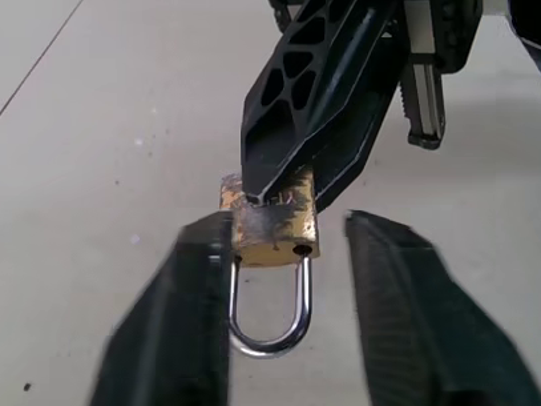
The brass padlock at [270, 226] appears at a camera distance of 11.9 cm.
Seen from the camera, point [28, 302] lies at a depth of 23.4 cm.
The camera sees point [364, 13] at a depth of 14.2 cm.
